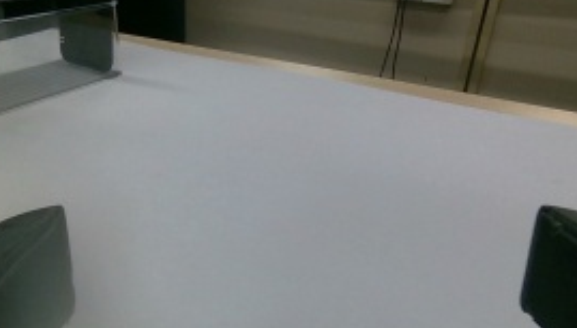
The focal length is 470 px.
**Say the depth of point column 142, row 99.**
It's 16.5 in away.

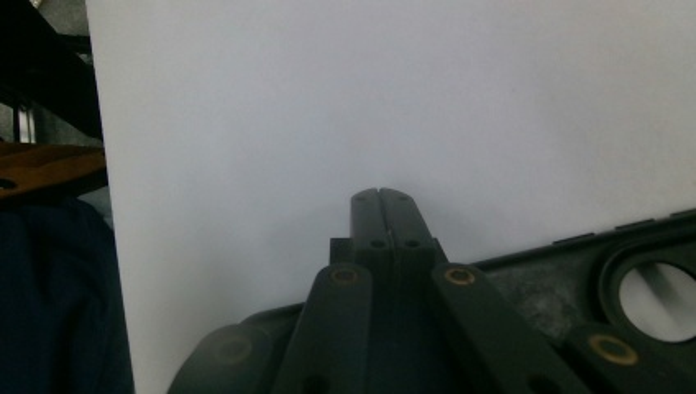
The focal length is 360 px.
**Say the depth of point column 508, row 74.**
It's 3.9 in away.

